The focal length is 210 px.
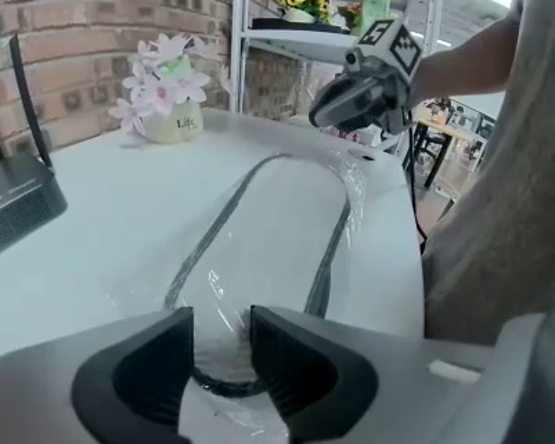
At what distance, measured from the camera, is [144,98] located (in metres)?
0.240

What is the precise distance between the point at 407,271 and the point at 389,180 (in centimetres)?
21.5

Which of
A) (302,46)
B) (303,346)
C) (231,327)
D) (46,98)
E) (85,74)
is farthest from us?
(302,46)

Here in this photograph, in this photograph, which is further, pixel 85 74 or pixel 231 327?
pixel 85 74

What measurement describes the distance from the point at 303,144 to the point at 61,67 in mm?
522

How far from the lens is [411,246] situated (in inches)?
9.33

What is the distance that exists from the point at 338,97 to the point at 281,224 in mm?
194

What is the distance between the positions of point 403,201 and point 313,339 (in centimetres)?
31.4

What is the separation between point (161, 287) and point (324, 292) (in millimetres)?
124

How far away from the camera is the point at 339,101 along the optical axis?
0.258 metres

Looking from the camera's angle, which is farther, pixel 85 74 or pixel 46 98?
pixel 85 74

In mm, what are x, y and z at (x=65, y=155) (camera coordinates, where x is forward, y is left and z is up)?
(242, 379, 119)

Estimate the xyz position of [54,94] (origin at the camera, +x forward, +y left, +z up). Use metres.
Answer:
(0.201, 0.399, 0.239)

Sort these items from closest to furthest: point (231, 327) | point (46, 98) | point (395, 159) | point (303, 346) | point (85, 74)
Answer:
point (303, 346) < point (231, 327) < point (46, 98) < point (85, 74) < point (395, 159)

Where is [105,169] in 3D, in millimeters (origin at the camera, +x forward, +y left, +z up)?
(234, 250, 76)

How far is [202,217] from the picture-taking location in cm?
20.4

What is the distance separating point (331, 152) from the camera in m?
0.427

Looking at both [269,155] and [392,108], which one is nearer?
[392,108]

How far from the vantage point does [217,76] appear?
1.011 feet

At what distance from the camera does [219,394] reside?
0.346ft

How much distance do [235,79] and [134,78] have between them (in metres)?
0.477

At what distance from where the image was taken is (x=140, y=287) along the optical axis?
131 mm

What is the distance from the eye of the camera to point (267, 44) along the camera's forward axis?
0.680 metres
